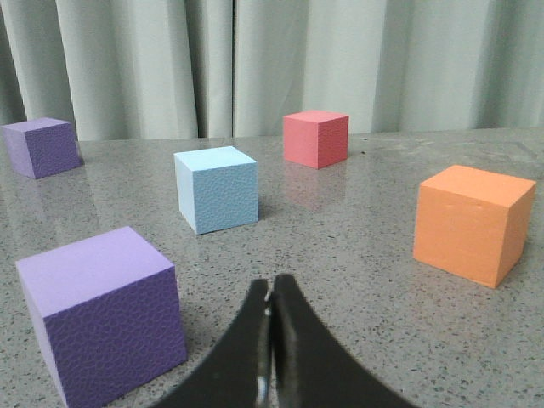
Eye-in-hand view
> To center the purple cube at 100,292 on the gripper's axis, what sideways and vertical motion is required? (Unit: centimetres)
8.0 to the left / 3.8 down
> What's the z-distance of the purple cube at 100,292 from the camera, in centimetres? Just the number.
19.1
